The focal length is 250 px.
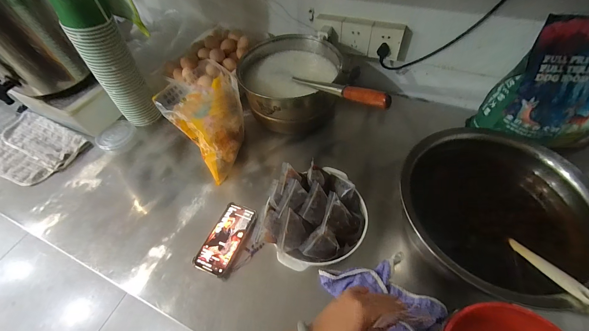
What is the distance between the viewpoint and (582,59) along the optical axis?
494 millimetres

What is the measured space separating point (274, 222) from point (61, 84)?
0.752m

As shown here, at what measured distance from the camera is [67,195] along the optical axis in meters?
0.678

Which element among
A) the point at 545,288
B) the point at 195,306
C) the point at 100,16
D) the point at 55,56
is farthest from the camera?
the point at 55,56

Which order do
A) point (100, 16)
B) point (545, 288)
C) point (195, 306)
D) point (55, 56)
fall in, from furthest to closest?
1. point (55, 56)
2. point (100, 16)
3. point (195, 306)
4. point (545, 288)

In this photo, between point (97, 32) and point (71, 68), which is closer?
point (97, 32)

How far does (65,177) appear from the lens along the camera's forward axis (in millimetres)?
709

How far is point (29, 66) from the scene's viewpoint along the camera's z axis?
700mm

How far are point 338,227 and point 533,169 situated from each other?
37.2 centimetres

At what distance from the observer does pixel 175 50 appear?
88.1cm

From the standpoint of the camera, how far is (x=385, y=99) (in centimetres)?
42.1

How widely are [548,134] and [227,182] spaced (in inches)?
30.43

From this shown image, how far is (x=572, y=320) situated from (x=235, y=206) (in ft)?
2.115

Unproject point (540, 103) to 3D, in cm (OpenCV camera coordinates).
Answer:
(52.5, -13.2, 54.1)

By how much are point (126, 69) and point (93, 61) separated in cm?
7.4

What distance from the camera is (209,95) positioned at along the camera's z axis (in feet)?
2.153

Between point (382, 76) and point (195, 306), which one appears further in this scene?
point (382, 76)

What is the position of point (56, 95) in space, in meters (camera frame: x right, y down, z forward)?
(-0.696, -0.206, 0.740)

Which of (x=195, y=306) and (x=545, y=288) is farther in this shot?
(x=195, y=306)

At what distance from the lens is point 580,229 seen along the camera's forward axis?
414mm

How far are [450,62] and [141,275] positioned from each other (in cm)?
94.5

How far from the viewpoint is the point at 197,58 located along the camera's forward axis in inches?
30.24

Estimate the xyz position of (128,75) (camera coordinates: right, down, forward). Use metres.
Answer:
(-0.468, -0.254, 0.717)
